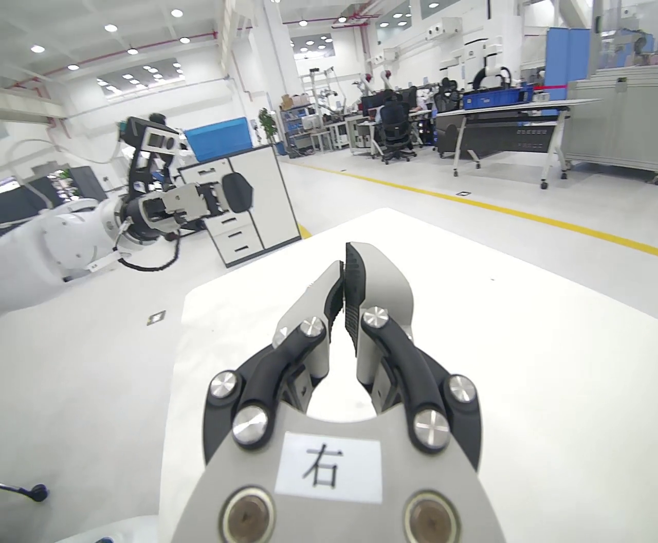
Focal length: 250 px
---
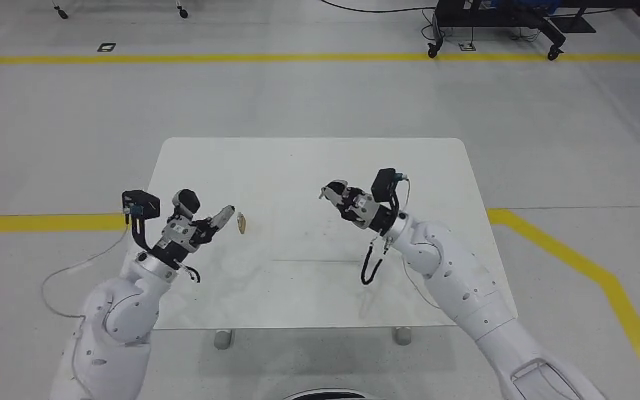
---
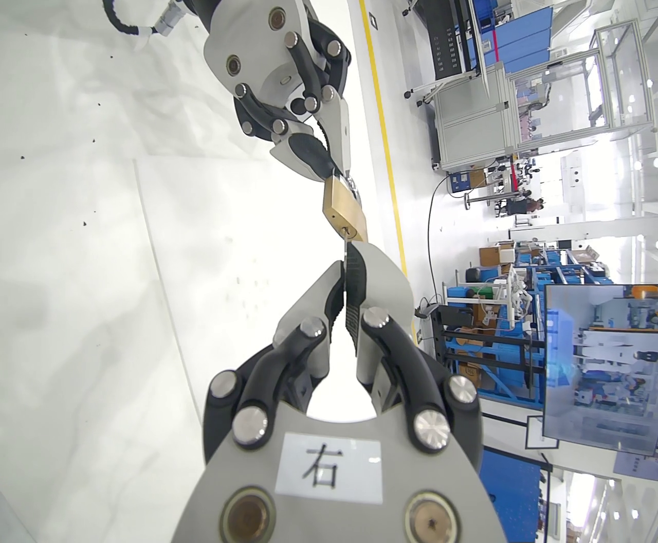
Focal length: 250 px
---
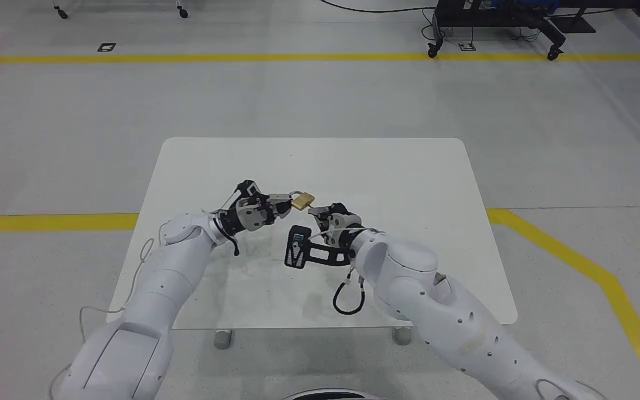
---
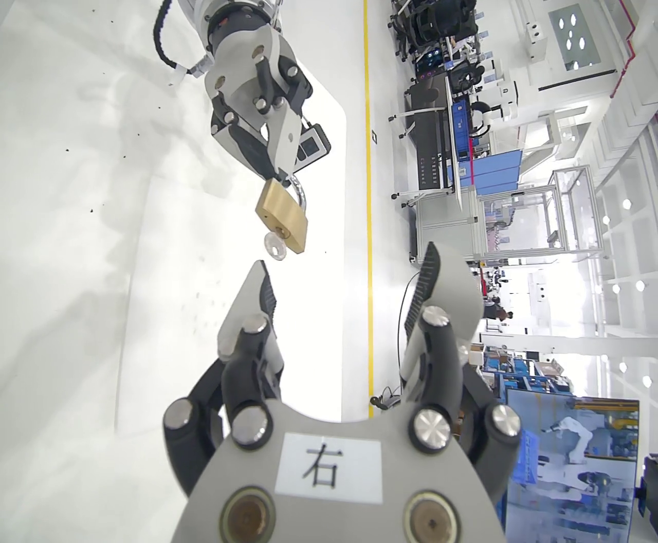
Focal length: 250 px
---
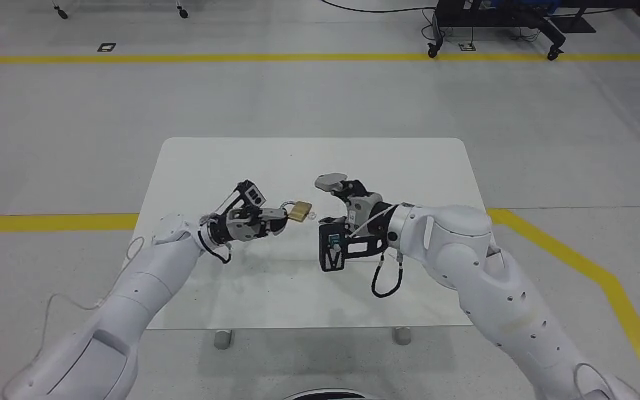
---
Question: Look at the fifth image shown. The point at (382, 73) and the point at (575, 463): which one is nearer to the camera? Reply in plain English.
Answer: Closer: the point at (575, 463)

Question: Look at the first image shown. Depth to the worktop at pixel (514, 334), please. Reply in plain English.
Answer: The camera is 0.3m from the worktop at pixel (514, 334).

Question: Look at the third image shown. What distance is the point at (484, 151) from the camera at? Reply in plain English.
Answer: 2.3m from the camera.

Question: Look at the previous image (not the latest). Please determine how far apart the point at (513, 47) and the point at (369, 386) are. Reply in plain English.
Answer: The distance is about 8.2m.

